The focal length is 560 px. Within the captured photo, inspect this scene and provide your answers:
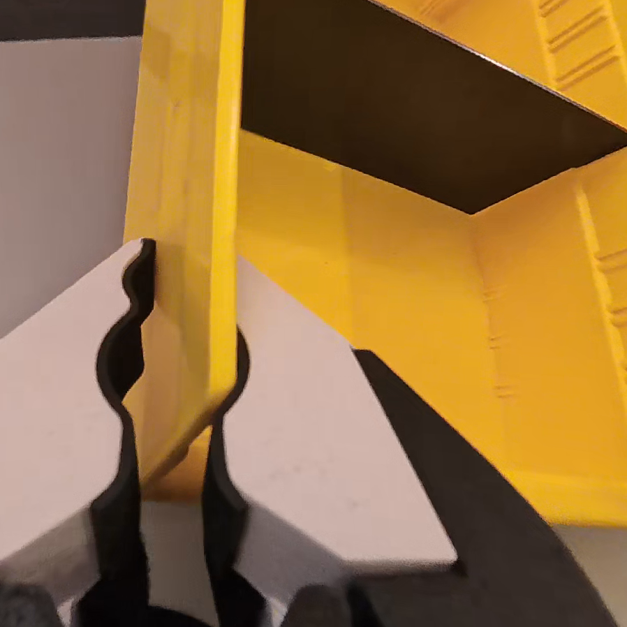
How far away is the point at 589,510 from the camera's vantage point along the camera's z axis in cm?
21.3

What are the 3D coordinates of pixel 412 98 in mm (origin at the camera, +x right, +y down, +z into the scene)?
(33, -81, 224)

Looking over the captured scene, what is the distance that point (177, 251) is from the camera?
0.387ft

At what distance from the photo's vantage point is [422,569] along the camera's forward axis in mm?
68

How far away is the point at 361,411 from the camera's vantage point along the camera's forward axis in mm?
87

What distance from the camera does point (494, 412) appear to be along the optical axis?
0.888 ft

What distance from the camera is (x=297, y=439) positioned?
0.264 feet

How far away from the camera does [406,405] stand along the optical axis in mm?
90

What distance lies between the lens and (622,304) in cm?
25.6

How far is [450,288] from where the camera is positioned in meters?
0.275

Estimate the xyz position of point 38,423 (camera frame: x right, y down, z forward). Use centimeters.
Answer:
(-3.9, 1.6, 7.3)
